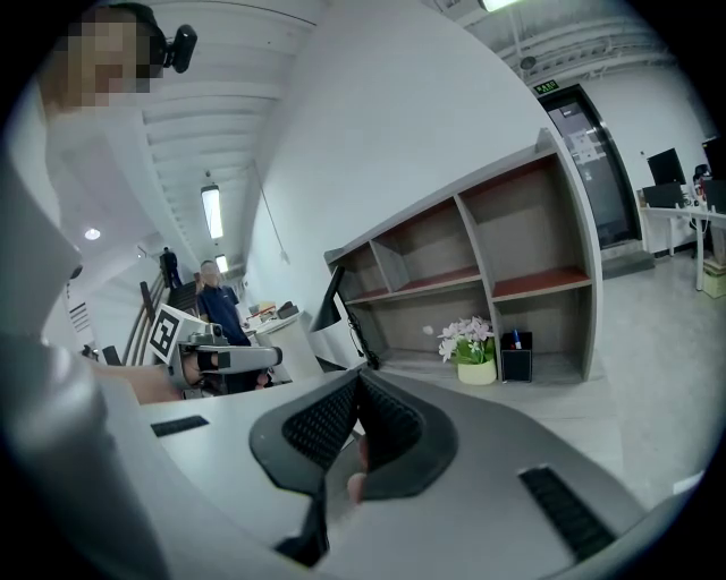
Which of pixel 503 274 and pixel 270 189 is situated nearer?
pixel 503 274

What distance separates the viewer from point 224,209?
2154 mm

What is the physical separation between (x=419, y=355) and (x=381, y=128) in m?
0.98

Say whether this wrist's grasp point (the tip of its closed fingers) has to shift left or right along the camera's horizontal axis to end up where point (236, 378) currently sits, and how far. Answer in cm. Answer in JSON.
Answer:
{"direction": "left", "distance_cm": 16.6}

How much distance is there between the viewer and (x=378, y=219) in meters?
0.70

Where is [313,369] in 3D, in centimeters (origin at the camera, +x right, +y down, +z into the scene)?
(-43.4, 73.7, 141.5)

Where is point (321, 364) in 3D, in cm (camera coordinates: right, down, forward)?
(-48.4, 91.5, 191.3)

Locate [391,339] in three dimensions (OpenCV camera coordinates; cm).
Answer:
(15.8, 27.6, 88.4)

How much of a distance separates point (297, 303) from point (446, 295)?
5.202ft

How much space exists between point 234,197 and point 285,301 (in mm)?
1813

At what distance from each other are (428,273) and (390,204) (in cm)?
30.9

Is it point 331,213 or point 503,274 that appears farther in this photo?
point 331,213

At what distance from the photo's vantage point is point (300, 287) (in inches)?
63.80

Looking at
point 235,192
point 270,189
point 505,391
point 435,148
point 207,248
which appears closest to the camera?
point 505,391

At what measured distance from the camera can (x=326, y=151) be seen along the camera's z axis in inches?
31.02

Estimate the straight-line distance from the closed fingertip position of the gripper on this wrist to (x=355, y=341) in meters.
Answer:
0.74

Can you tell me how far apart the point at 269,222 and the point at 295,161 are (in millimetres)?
928

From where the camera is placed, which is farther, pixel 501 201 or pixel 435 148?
pixel 435 148

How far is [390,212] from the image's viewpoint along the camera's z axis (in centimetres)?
64.6

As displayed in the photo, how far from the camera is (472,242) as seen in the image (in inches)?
14.38

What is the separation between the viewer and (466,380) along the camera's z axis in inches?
18.28

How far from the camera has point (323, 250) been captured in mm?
1102

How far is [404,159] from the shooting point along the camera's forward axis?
1.725 feet

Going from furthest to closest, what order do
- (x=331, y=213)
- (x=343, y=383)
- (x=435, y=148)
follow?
(x=331, y=213) > (x=435, y=148) > (x=343, y=383)

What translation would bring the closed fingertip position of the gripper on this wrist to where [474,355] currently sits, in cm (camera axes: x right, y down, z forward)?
(34.1, 14.8, 33.0)

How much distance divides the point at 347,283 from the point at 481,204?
639mm

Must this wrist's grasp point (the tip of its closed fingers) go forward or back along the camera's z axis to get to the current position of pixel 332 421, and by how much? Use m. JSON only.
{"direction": "back", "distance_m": 0.035}
